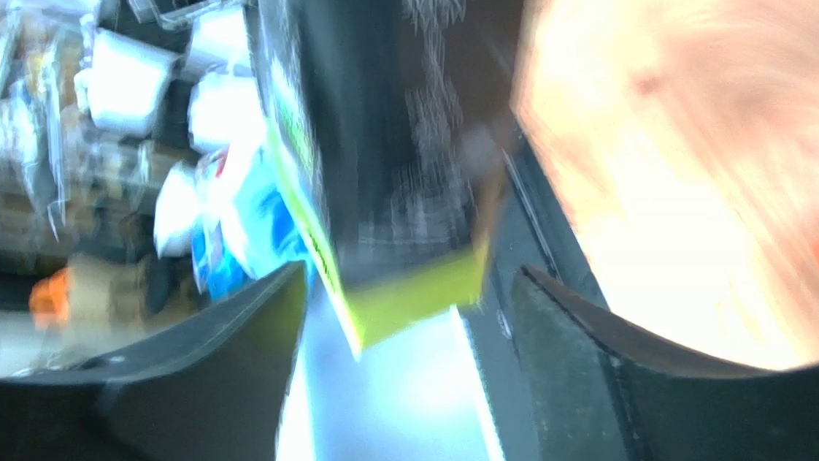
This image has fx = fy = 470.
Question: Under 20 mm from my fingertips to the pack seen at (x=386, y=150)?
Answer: no

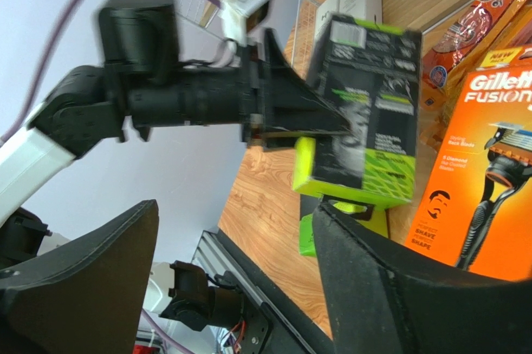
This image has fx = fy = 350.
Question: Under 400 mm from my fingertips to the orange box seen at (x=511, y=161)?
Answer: yes

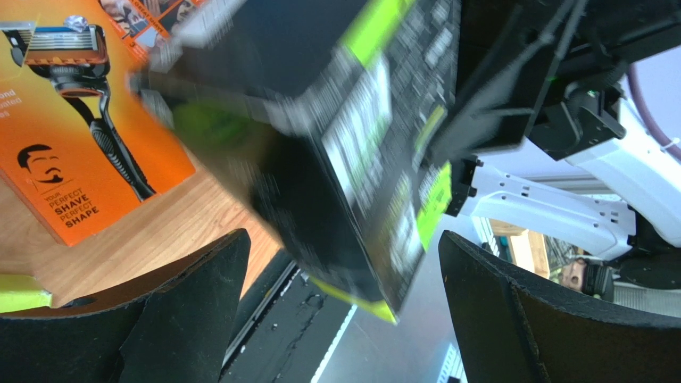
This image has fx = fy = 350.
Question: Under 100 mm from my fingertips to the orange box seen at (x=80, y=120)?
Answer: no

